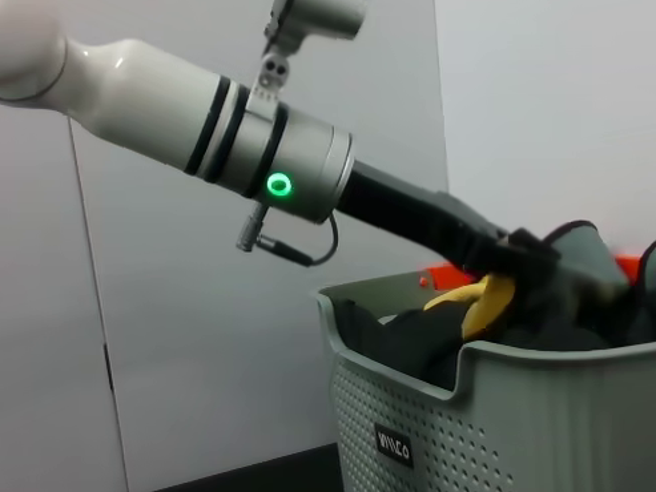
between the spot at 563,488 and the pale wall at pixel 576,65 which is further from camera
pale wall at pixel 576,65
Relative to the camera, is the spot at 491,188 nearer than the box at pixel 523,439?
no
Is the spot at 391,295 farther from the camera than the spot at 326,420, or is it the other way around?
spot at 326,420
What depth would a depth sensor at the camera report for the spot at 131,241? (in cm) Number only.
75.3
